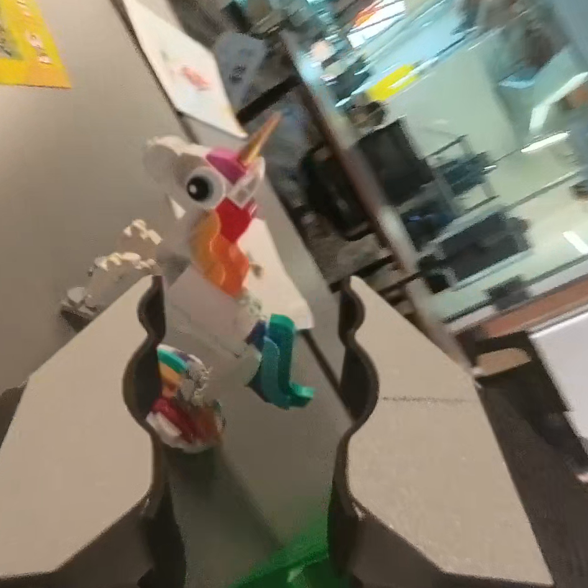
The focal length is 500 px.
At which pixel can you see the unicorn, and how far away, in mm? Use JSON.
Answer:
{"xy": [212, 245], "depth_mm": 214}

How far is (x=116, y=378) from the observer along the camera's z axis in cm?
9.2

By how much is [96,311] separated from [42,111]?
0.140m

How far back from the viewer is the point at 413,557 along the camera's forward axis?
6.4 cm

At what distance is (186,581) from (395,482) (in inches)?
7.25

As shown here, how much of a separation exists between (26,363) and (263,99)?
2.702 meters

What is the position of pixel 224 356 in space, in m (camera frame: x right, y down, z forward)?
(-0.035, 0.031, 0.233)

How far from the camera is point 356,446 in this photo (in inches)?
3.15

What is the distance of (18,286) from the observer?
211mm

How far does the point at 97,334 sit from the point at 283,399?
155 millimetres

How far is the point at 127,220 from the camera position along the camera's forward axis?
1.031 feet

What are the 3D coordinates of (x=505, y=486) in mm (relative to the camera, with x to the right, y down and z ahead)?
(30, 29, 75)

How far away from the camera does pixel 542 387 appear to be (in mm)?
1847

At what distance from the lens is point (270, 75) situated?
16.801 ft

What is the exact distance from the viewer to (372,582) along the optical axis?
7.1cm
